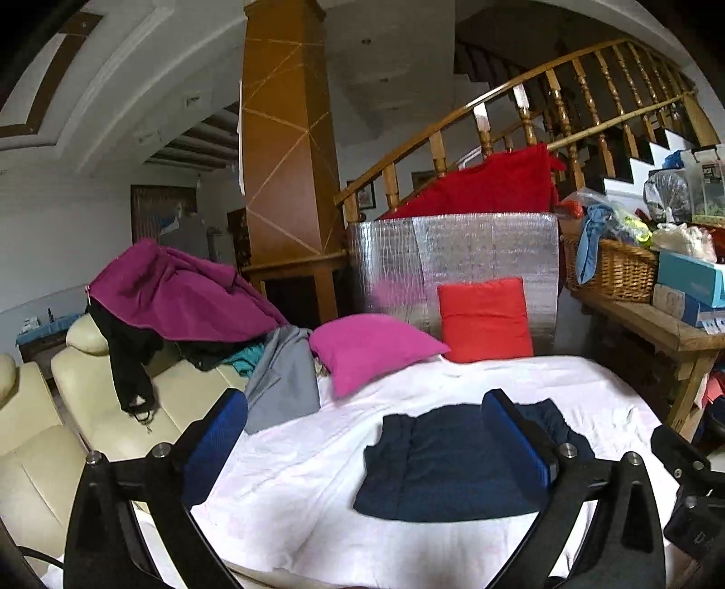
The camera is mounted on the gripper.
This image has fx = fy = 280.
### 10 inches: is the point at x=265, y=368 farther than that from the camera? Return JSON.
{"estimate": true}

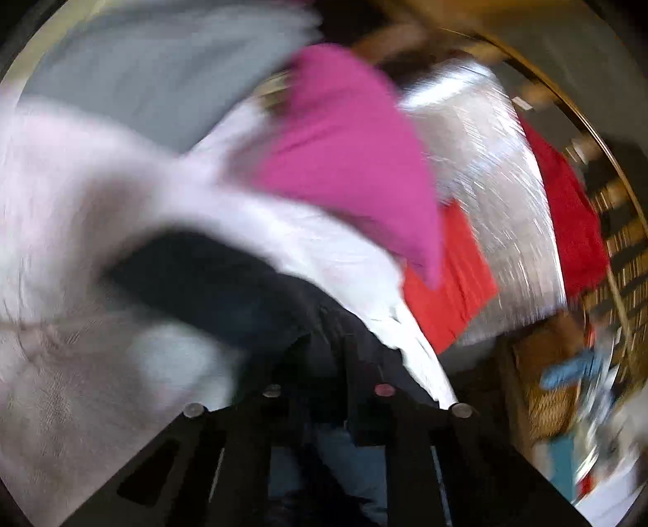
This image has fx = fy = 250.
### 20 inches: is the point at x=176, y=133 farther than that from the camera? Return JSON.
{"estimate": false}

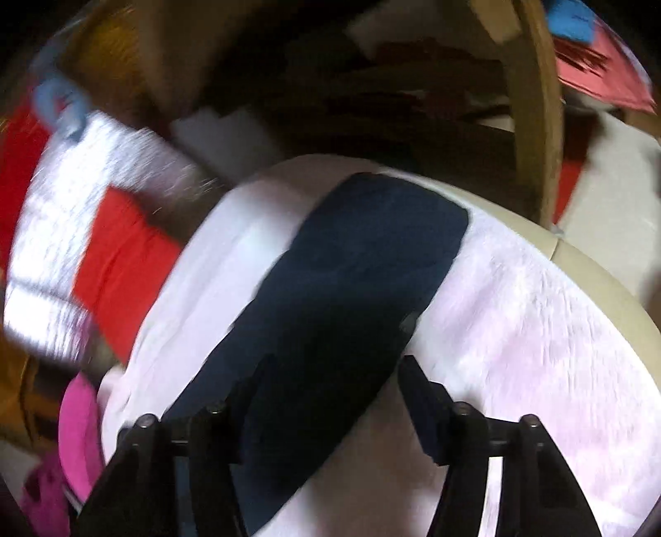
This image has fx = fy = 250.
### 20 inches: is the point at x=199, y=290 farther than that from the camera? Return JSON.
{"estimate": false}

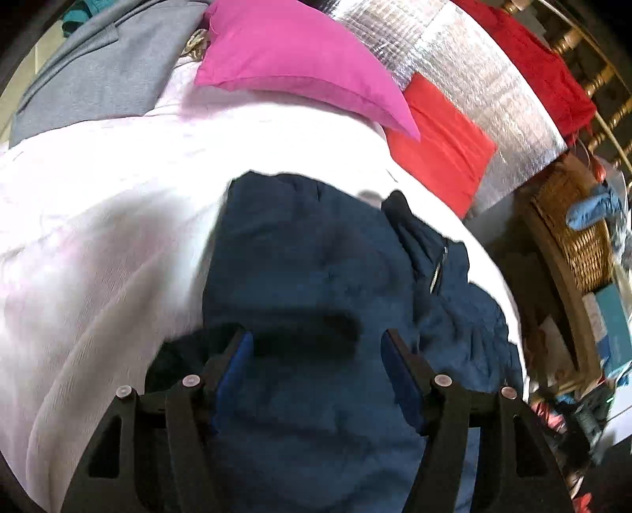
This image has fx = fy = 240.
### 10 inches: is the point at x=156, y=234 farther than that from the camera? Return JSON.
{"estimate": false}

